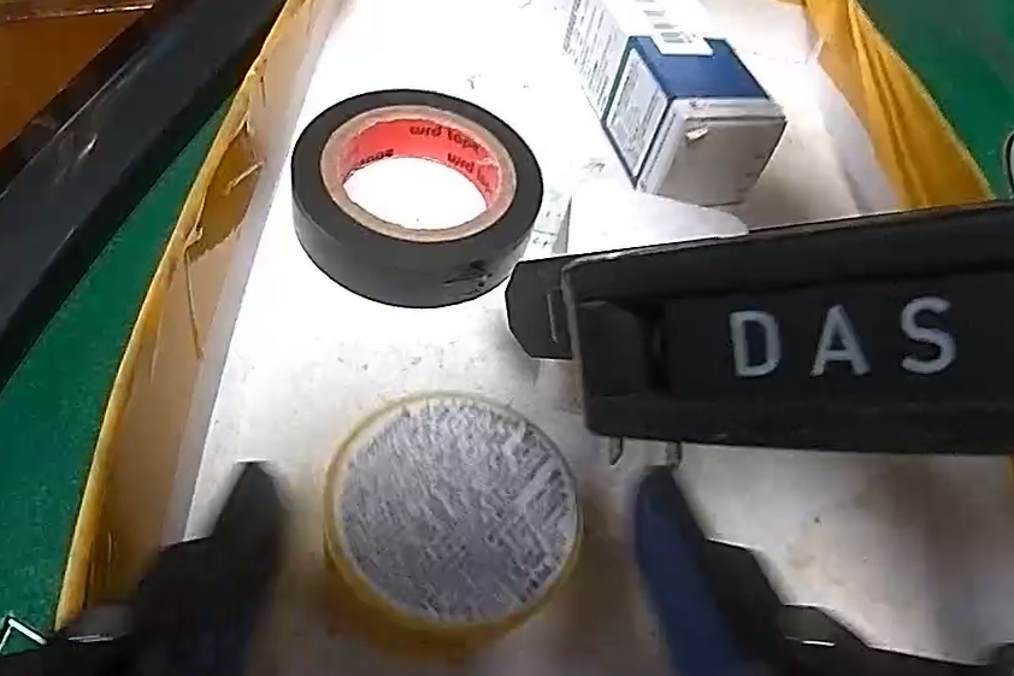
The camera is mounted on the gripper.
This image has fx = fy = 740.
> With image rows numbered from the top starting at zero, is the row number of the black tape roll seen at (417,194) larger than that of the printed lid seen at (453,516)?
No
> Under the convention that brightness falls off with distance from the lens in a depth image, which object shows up more dimly, the black tape roll seen at (417,194) or the printed lid seen at (453,516)?
The black tape roll
> With y growing downward, would a filter keeping objects whose y is smaller than the y of the black tape roll seen at (417,194) keep the printed lid seen at (453,516)?
No
